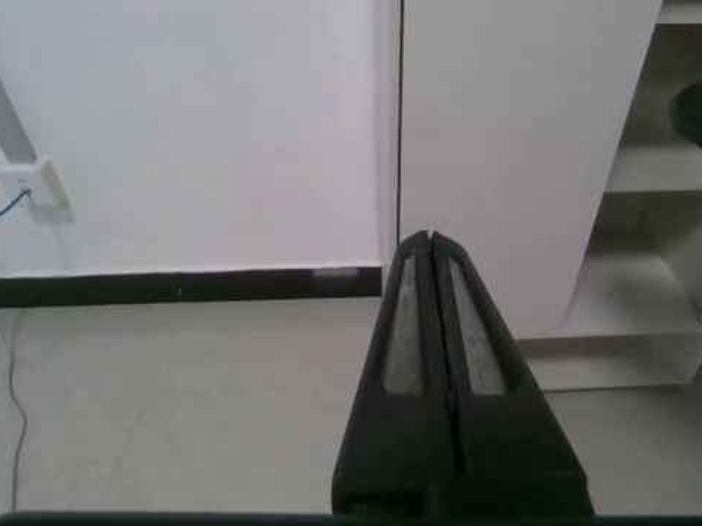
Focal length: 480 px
In this image, the depth of pixel (297, 31) is roughly 581 mm.
Going straight from pixel (603, 178) to pixel (588, 152) covers 36 mm.
Pixel (149, 174) has a depth from the camera of 677 mm.
From the lens, pixel (588, 152) is about 436 mm away.
From the viewpoint of this photo, pixel (60, 377) is 704 mm away.
